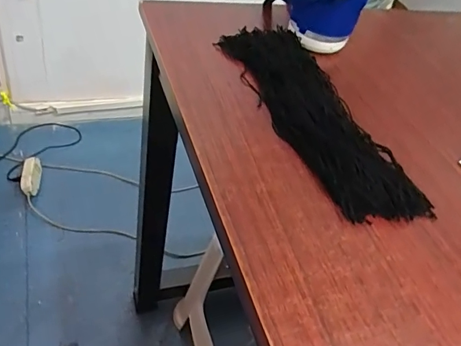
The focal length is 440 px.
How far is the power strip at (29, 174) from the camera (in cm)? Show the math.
Endpoints: (33, 157), (28, 196)
Physical size ≈ 12.1 cm
Apparent size = √((33 − 28)² + (196 − 157)²) = 39 px
Distance from the camera = focal length × physical size ÷ apparent size = 440 × 12.1 ÷ 39 = 136.5 cm
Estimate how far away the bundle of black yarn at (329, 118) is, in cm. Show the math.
Endpoints: (241, 29), (397, 221)
Physical size ≈ 25.6 cm
Apparent size = √((397 − 241)² + (221 − 29)²) = 247 px
Distance from the camera = focal length × physical size ÷ apparent size = 440 × 25.6 ÷ 247 = 45.6 cm
